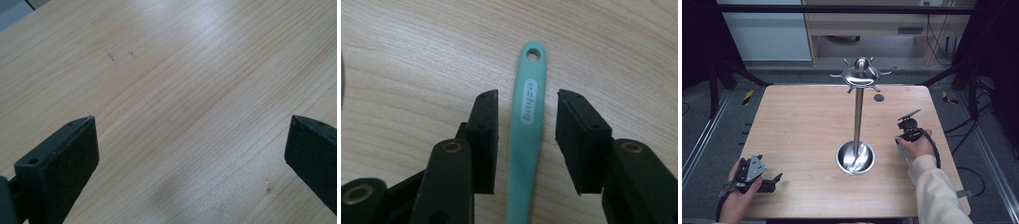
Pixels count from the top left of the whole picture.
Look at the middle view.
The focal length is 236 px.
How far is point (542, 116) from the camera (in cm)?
13.1
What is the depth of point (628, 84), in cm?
13.6
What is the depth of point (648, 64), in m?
0.137
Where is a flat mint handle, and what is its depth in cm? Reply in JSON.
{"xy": [527, 127], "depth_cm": 12.9}
